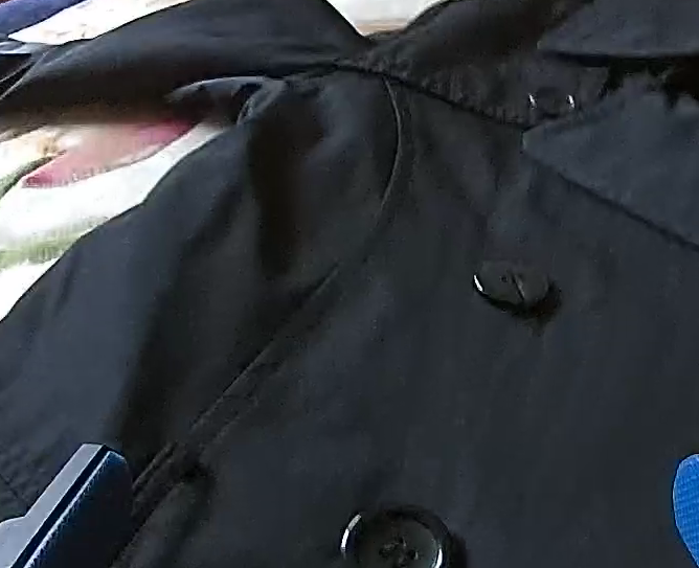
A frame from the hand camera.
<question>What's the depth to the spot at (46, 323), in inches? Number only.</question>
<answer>8.4</answer>
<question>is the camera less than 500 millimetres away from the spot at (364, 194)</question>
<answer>Yes.</answer>
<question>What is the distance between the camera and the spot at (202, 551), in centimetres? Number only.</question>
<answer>15.1</answer>
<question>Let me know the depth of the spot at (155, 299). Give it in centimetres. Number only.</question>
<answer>21.5</answer>
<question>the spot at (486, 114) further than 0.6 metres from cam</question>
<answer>No.</answer>
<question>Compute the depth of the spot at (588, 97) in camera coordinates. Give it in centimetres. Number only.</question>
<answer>30.3</answer>
